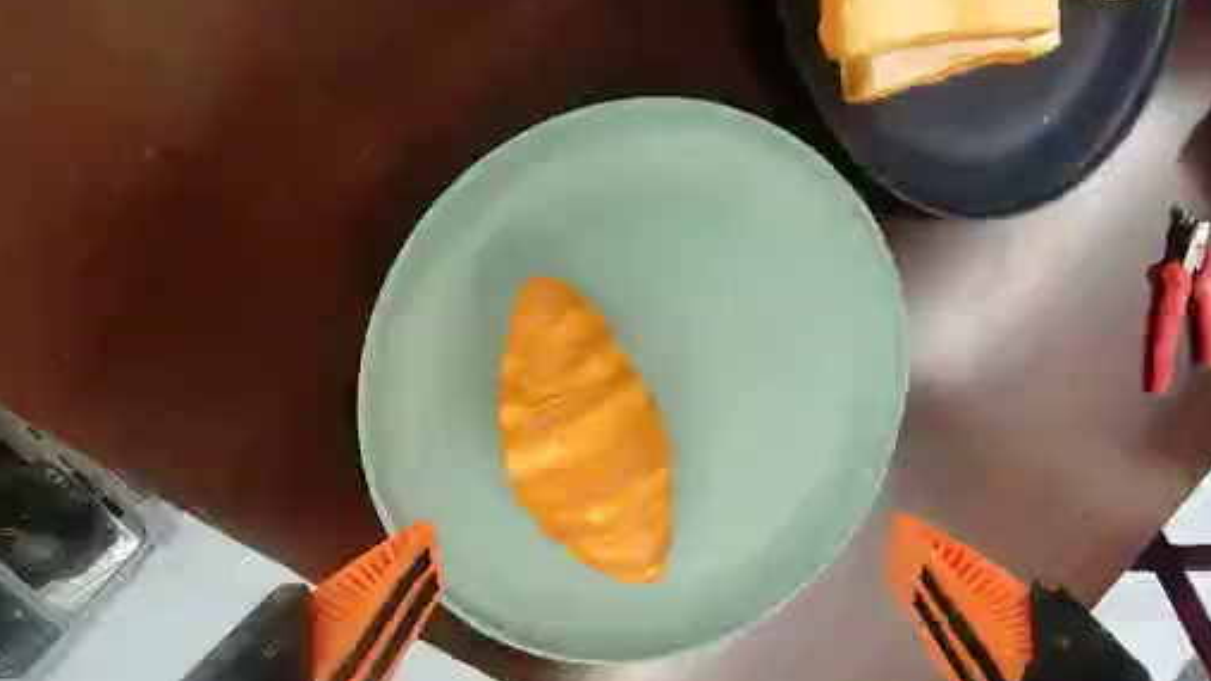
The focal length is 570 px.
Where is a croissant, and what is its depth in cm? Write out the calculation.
Pixel: (588, 431)
Edge pixels: (582, 295), (582, 562)
Apparent size = 562 - 295 = 267 px
True size ≈ 11.0 cm
Distance = focal length · true size / apparent size = 570 · 11.0 / 267 = 23.5 cm
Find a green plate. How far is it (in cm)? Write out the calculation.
Pixel: (775, 381)
Edge pixels: (631, 101), (631, 660)
Apparent size = 660 - 101 = 559 px
True size ≈ 25.1 cm
Distance = focal length · true size / apparent size = 570 · 25.1 / 559 = 25.6 cm
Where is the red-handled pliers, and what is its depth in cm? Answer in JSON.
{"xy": [1169, 321], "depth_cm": 37.3}
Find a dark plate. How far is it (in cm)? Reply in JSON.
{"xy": [1002, 154], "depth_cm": 29.4}
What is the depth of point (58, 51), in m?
0.167
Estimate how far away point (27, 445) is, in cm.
73.0
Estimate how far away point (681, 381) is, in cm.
26.6
